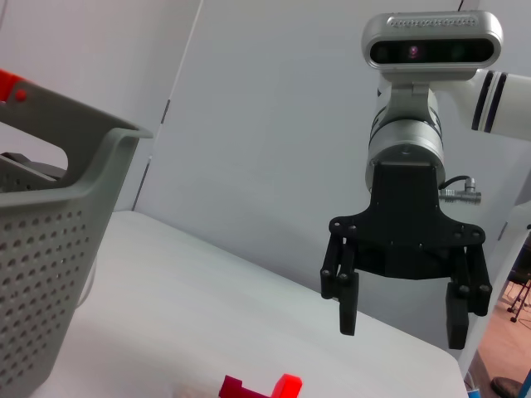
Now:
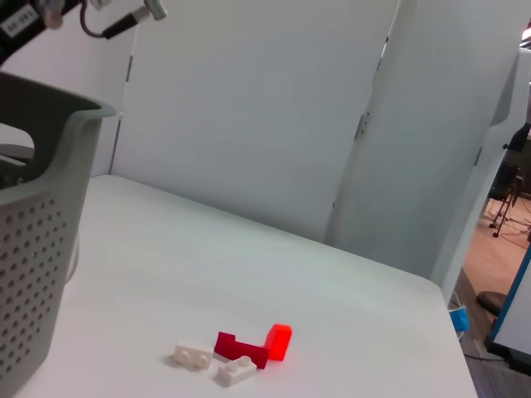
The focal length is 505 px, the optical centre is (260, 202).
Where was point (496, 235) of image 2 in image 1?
[514, 319]
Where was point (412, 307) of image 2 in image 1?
[427, 377]
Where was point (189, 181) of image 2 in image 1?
[209, 224]
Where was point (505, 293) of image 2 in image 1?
[521, 381]
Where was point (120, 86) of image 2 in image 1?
[156, 125]
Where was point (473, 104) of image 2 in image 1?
[500, 176]
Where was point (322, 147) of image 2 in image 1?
[345, 203]
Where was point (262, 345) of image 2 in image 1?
[269, 394]
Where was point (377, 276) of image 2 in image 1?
[392, 341]
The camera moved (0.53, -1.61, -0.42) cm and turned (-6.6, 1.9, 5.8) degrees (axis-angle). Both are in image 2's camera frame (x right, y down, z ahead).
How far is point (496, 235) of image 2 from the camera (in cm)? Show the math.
Match in image 1: (514, 319)
Lens distortion: small
Without the rotation = (514, 319) rotated by (6.6, -1.9, -5.8) degrees = (497, 233)
Shift in y = 233 - 235 = -2 px, too small to triangulate
Depth ~ 483.5 cm
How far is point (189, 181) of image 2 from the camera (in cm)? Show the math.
Match in image 1: (209, 224)
Lens distortion: small
Without the rotation = (209, 224) rotated by (6.6, -1.9, -5.8) degrees = (192, 172)
Shift in y = 172 - 181 = -9 px, too small to triangulate
Depth ~ 88.5 cm
